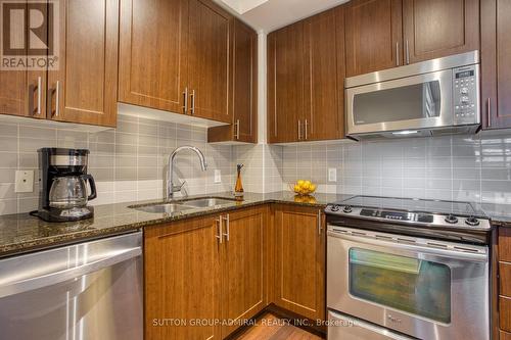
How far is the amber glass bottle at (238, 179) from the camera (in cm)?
236.1
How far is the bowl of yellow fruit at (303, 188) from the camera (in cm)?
215.8
